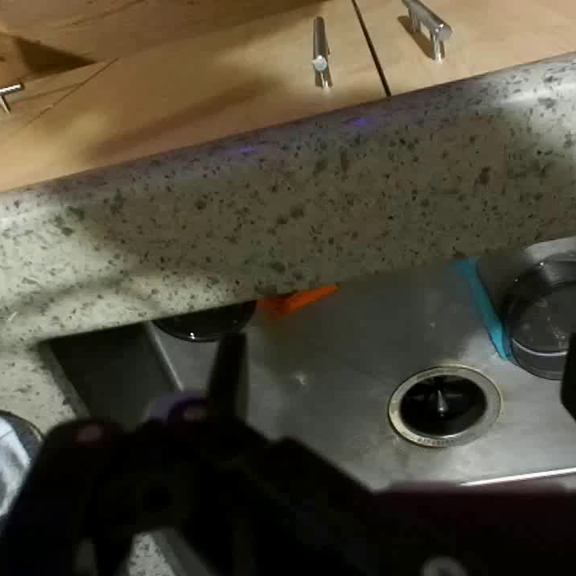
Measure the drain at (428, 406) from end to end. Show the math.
Actual size ≈ 11.5 cm
Edge pixels: (389, 406), (500, 406)
Size in pixels = 500 - 389 = 111 px
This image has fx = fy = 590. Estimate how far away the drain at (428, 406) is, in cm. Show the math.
Depth = focal length × actual size / size in pixels = 590 × 11.5 / 111 = 61.1 cm
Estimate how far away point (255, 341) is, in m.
0.57
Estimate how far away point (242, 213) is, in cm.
32.7
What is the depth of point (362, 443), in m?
0.65
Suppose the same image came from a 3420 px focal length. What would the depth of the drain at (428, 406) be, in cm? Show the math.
Depth = focal length × actual size / size in pixels = 3420 × 11.5 / 111 = 354.3 cm
